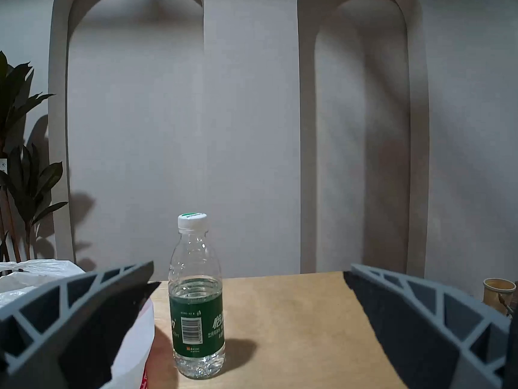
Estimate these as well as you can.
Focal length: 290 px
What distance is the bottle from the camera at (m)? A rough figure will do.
0.31 m

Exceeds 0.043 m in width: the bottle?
yes

